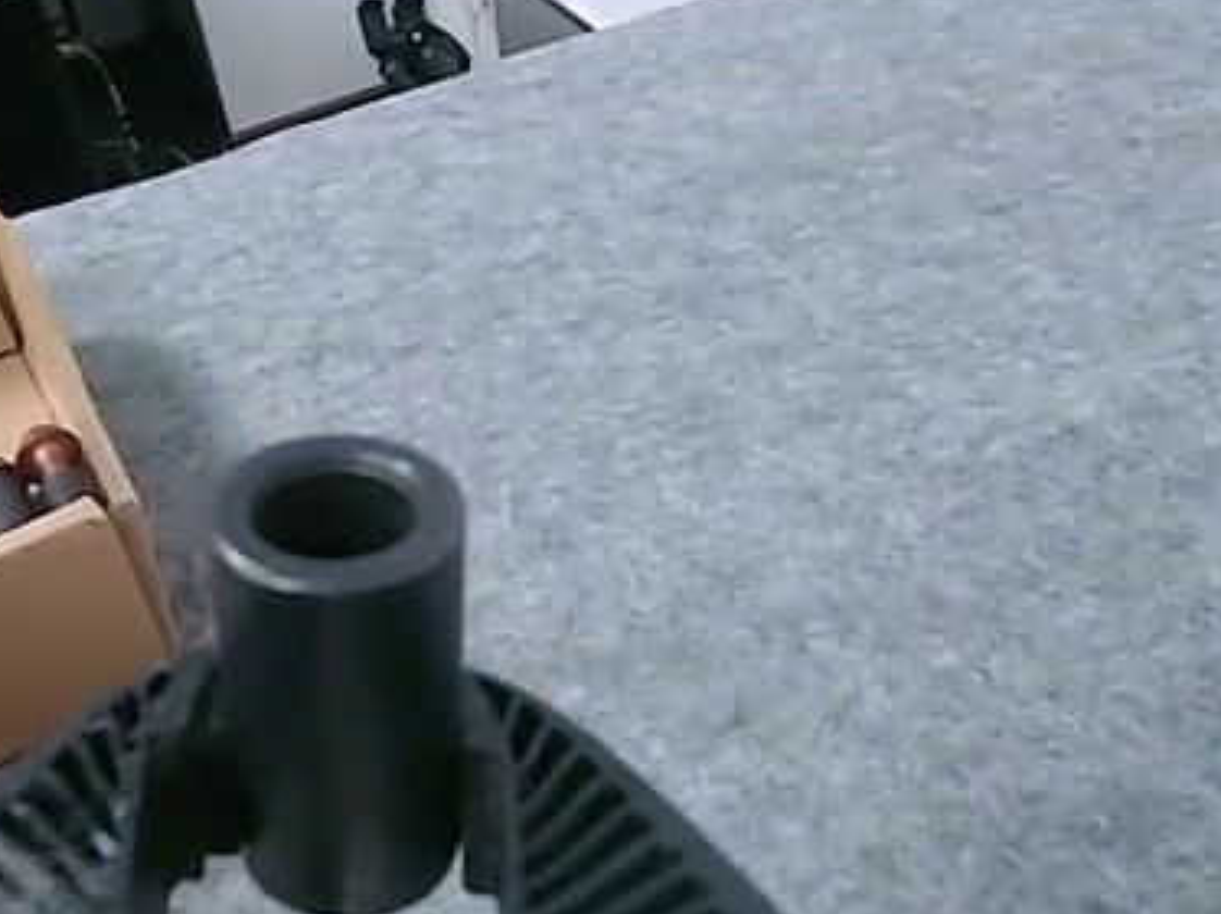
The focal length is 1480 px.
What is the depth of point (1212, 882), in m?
0.31
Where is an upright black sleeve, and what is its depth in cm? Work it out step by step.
Position in the image: (337, 661)
Edge pixels: (217, 677), (461, 677)
Span in the image = 461 - 217 = 244 px
True span ≈ 2.0 cm
Distance from the camera = focal length · true span / span in the image = 1480 · 2.0 / 244 = 12.1 cm
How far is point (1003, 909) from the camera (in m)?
0.31
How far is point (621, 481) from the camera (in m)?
0.42
